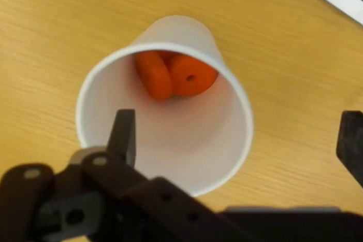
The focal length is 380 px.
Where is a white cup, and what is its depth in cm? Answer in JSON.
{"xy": [190, 141], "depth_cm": 23.6}
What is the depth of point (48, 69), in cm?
30.2
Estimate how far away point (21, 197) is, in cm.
9.7
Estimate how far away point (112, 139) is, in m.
0.129
